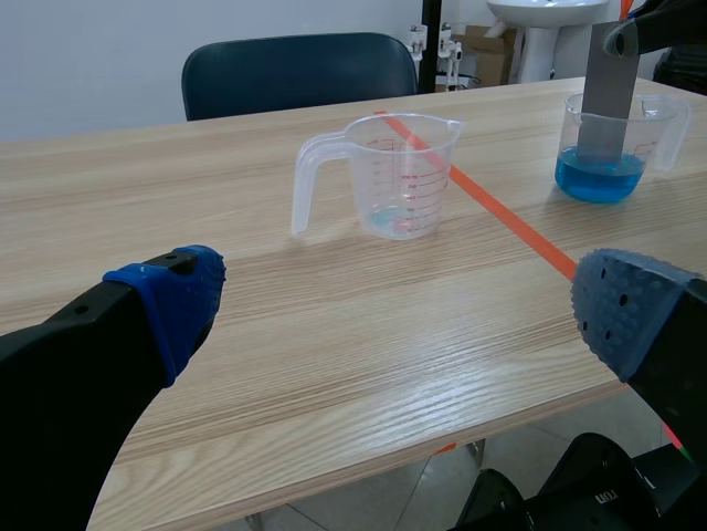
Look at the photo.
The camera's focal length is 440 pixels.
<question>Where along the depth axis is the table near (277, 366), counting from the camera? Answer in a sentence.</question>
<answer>The camera's distance to the table near (277, 366) comes out to 10.4 inches.</answer>
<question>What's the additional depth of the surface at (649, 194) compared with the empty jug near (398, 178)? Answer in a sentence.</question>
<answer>The additional distance from the camera to the surface at (649, 194), beyond the empty jug near (398, 178), is 4.4 inches.</answer>
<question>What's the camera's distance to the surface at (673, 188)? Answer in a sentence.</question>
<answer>The camera is separated from the surface at (673, 188) by 17.8 inches.</answer>
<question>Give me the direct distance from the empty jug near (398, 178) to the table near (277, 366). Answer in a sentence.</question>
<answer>Measured point to point, the empty jug near (398, 178) and the table near (277, 366) are 6.5 inches apart.</answer>
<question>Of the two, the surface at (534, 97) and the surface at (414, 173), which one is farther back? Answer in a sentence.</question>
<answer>Checking the surface at (534, 97) against the surface at (414, 173), the farther from the camera turns out to be the surface at (534, 97).</answer>
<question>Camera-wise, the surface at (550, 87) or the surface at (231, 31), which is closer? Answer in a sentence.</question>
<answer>Checking the surface at (550, 87) against the surface at (231, 31), the one with less depth is the surface at (550, 87).</answer>
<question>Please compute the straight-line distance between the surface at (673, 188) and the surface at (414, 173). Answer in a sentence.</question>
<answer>In the real scene, the surface at (673, 188) and the surface at (414, 173) are separated by 12.4 inches, point to point.</answer>
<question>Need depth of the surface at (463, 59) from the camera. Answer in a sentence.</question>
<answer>By my estimate, the surface at (463, 59) is 98.7 inches from the camera.</answer>
